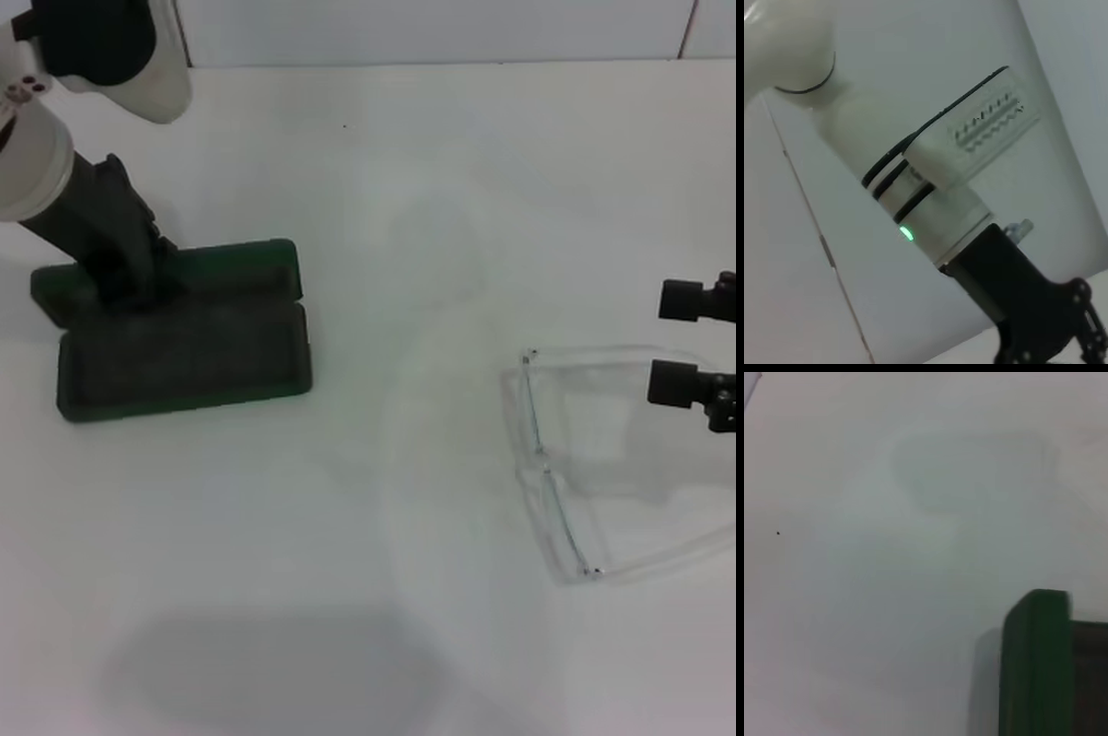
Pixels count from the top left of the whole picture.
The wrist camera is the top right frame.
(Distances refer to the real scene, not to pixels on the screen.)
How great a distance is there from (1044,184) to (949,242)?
0.478 m

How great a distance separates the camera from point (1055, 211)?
2.937ft

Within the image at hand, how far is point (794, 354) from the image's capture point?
799 mm

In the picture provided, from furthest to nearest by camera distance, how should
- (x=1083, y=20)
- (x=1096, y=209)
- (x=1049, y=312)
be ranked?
(x=1096, y=209), (x=1083, y=20), (x=1049, y=312)

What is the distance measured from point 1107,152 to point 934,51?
0.248 m

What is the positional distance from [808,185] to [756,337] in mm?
186

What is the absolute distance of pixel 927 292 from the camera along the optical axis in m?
0.846

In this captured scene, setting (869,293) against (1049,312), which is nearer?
(1049,312)

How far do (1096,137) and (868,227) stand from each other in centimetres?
30.5

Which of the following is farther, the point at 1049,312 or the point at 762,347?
the point at 762,347

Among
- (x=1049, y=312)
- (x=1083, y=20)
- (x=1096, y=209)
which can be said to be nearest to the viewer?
(x=1049, y=312)

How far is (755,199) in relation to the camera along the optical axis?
771 mm

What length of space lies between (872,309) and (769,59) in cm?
47.8

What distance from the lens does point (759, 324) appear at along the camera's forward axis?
78.3 centimetres

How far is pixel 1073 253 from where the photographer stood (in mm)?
908

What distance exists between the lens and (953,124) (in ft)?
1.394

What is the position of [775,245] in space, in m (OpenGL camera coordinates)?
(-0.174, -0.074, -0.782)

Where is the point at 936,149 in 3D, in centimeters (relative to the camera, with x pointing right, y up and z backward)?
(0.7, 2.1, -42.2)

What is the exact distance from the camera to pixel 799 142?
2.568ft

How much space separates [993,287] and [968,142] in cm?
9.7

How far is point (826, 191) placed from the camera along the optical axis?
31.35 inches

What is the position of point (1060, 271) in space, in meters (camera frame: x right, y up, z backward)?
(0.185, -0.123, -0.903)

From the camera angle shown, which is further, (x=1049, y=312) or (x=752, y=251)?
(x=752, y=251)
